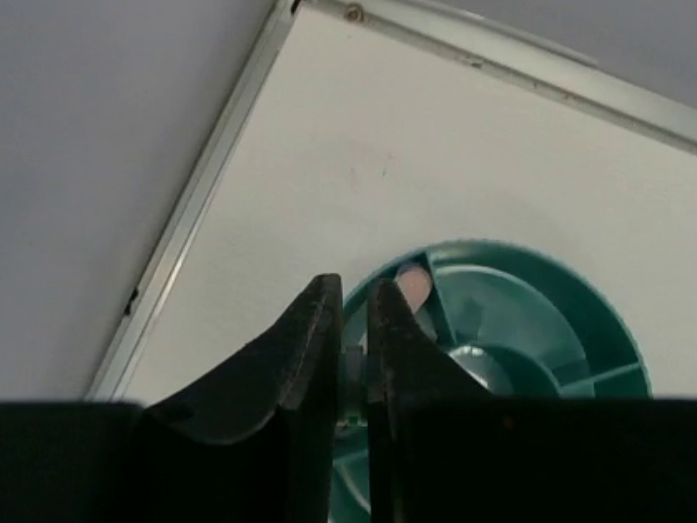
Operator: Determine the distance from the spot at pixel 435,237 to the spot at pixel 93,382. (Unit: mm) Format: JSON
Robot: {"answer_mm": 216}
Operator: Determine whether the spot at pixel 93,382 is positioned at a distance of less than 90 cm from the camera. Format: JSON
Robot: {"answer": true}
